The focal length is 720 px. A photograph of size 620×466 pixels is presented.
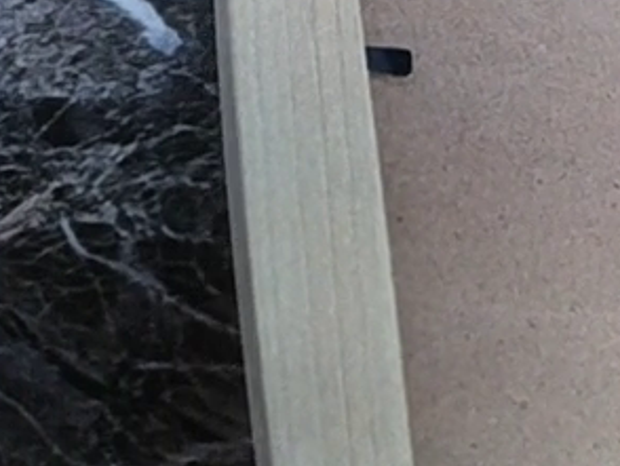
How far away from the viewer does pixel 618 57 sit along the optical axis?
0.130 m

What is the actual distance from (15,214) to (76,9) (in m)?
0.036

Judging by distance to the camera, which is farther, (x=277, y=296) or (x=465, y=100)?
(x=465, y=100)

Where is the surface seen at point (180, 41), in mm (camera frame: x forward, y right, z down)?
(119, -22, -33)

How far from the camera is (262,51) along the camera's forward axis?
0.110m

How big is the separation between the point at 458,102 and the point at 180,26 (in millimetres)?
49

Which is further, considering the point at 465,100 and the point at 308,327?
the point at 465,100

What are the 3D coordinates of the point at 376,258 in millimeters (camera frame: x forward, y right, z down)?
(106, 10, 4)

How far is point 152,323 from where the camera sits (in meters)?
0.110

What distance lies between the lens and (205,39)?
0.120 m

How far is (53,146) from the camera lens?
4.42 inches

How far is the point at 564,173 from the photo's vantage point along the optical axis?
0.406ft

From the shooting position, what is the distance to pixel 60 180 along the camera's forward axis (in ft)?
0.366

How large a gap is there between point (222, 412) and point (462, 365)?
0.129 ft

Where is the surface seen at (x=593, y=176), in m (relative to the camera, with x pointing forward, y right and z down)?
(0.125, 0.051, -0.011)

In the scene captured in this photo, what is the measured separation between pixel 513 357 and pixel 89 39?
0.089 m

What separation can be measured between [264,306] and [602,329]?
6.1 centimetres

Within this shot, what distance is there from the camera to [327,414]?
0.327 ft

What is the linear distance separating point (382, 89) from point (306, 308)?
0.135ft

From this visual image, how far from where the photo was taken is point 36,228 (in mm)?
110
